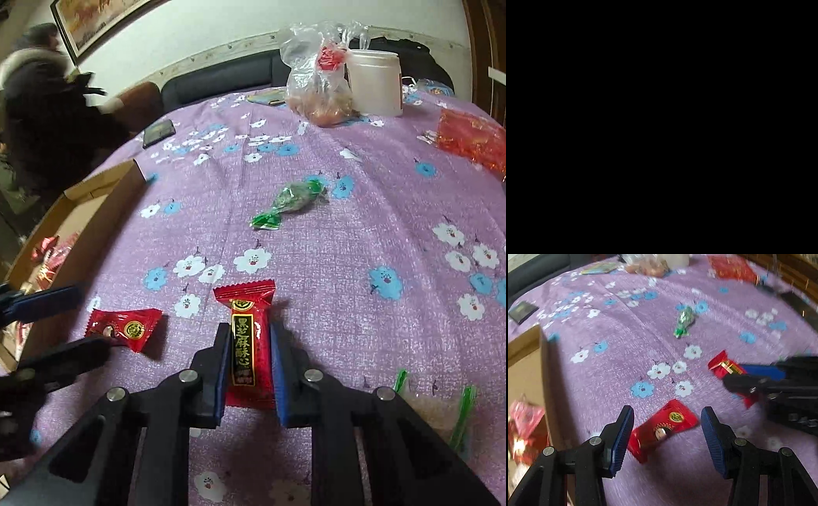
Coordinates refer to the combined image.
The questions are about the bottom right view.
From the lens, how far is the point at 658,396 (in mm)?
172

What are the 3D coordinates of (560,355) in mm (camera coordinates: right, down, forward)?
(-155, -35, 213)

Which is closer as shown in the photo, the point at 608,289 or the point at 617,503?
the point at 617,503

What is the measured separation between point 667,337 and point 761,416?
6.08 inches

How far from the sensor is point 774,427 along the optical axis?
14.2 cm

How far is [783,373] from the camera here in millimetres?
132

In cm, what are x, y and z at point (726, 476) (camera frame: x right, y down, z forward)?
(3.0, 4.7, 6.6)

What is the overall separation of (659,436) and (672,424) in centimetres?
1.6

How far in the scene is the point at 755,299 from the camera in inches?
10.85

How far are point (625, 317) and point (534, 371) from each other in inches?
6.72

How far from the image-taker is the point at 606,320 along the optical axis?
0.244m

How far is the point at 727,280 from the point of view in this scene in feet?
1.040

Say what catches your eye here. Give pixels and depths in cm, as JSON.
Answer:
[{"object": "cardboard tray", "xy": [544, 362], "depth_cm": 17.6}]

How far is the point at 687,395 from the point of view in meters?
0.171

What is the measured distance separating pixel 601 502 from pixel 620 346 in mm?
195

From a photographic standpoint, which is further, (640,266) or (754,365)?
(640,266)

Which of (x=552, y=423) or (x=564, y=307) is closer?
(x=552, y=423)

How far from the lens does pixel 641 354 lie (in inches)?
8.04
